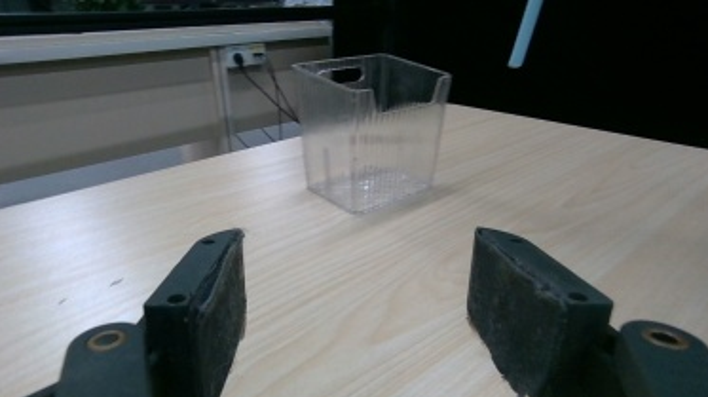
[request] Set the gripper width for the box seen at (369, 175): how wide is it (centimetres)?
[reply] Maybe 12.3 cm.
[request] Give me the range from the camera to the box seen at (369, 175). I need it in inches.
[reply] Looks like 13.5 in.
